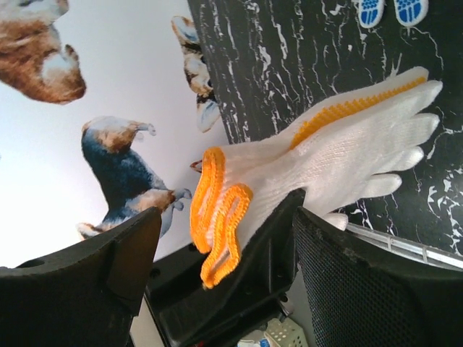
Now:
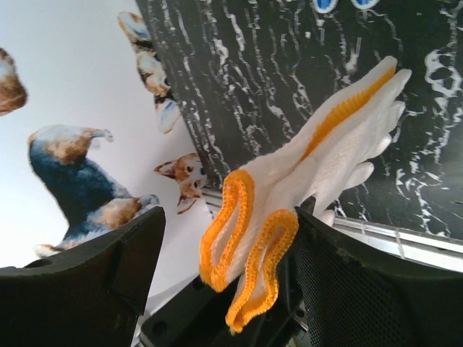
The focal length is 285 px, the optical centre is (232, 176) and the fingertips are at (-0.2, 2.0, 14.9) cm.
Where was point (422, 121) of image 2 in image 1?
[459, 140]
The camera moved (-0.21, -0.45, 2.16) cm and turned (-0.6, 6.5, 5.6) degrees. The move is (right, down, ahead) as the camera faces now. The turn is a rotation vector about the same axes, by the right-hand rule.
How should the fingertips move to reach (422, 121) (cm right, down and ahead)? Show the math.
Same point in image 1: (459, 140)
Lens distortion: small
With the camera's turn undone = (459, 140) rotated by (0.6, -6.5, -5.6) degrees = (406, 121)
Parallax in x = 406 - 422 = -16 px
Pixels from centre = 406 - 232 = 174 px
Depth = (focal length * move right - pixels from centre * move ahead) / parallax = (285 * (-0.21) - 174 * 2.16) / (-16) = (-59.85 - 375.84) / (-16) = -435.69 / (-16) = 27.2 cm
Right of the camera ≈ 18.5 cm
Down from the camera ≈ -5.3 cm
Offset = (right, down, depth) - fingertips = (18.5, -5.3, 27.2) - (-0.2, 2.0, 14.9) = (18.7, -7.3, 12.3) cm
Between the fingers? no
